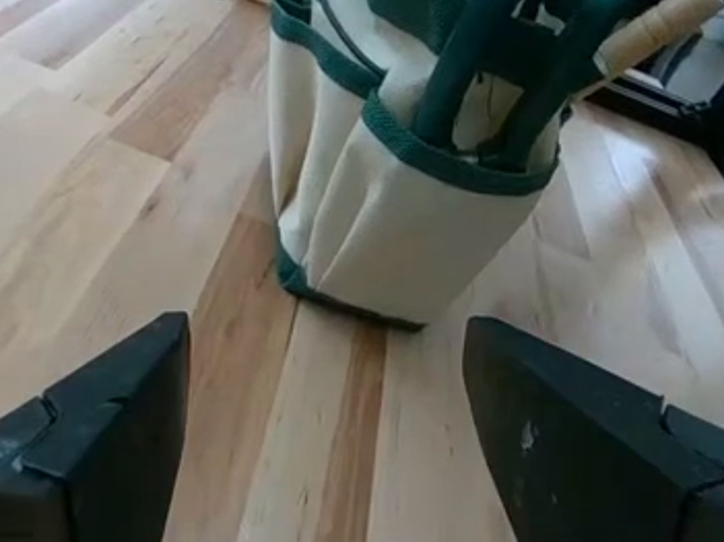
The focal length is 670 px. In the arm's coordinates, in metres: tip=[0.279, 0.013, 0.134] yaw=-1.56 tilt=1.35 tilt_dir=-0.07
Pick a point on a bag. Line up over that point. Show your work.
Bag: pixel (421, 81)
Spot straight below the gripper: below the picture
Error right in the picture ≈ 0.043 m
Error up in the picture ≈ 0.144 m
Picture right, in the arm's axes = (cos(yaw), sin(yaw)) = (cos(-1.56), sin(-1.56)) = (0.011, -1.000)
Picture up, in the arm's axes = (-sin(yaw), cos(yaw)) = (1.000, 0.011)
Move = error right × picture right + error up × picture up = 0.043 × (0.011, -1.000) + 0.144 × (1.000, 0.011) = (0.144, -0.041) m
Target = tip + move = (0.279, 0.013) + (0.144, -0.041) = (0.423, -0.028) m
Distance to move = √(0.144² + (-0.041)²) = 0.150 m
Lined up before the move (within 0.02 m)? 0.150 ≥ 0.02, so no
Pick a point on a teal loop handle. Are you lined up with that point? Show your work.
Teal loop handle: pixel (473, 42)
Spot straight below the gripper: below the picture
Error right in the picture ≈ 0.047 m
Error up in the picture ≈ 0.129 m
Picture right, in the arm's axes = (cos(yaw), sin(yaw)) = (cos(-1.56), sin(-1.56)) = (0.011, -1.000)
Picture up, in the arm's axes = (-sin(yaw), cos(yaw)) = (1.000, 0.011)
Move = error right × picture right + error up × picture up = 0.047 × (0.011, -1.000) + 0.129 × (1.000, 0.011) = (0.130, -0.046) m
Target = tip + move = (0.279, 0.013) + (0.130, -0.046) = (0.409, -0.033) m
Distance to move = √(0.130² + (-0.046)²) = 0.138 m
Lined up (within 0.02 m)? 0.138 ≥ 0.02, so no
